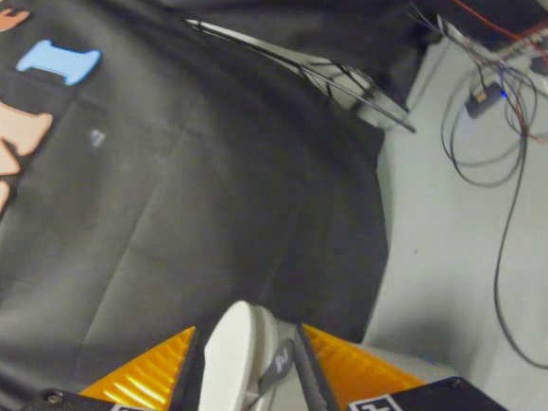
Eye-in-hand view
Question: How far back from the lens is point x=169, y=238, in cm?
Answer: 67.4 cm

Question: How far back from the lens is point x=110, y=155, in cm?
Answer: 67.0 cm

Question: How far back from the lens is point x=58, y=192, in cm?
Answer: 61.0 cm

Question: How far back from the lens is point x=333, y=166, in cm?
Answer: 88.7 cm

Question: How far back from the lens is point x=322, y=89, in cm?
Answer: 104.6 cm

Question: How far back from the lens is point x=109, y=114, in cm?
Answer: 68.5 cm

